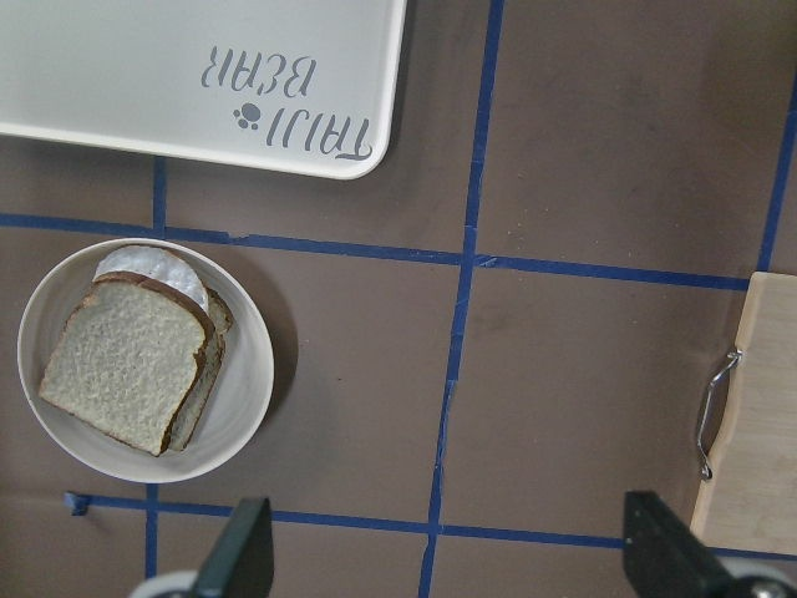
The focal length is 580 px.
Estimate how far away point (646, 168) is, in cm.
44.5
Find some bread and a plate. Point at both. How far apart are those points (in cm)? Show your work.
Bread: pixel (125, 354), depth ≈ 43.1 cm
Plate: pixel (249, 373), depth ≈ 46.7 cm
Gap in the image plane ≈ 8.5 cm
Depth gap = 46.7 − 43.1 = 3.6 cm
Total distance = √(gap in the image plane² + depth gap²) = √(8.5² + 3.6²) = 9.2 cm
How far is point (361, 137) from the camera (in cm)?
43.9
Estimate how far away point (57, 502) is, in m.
0.50
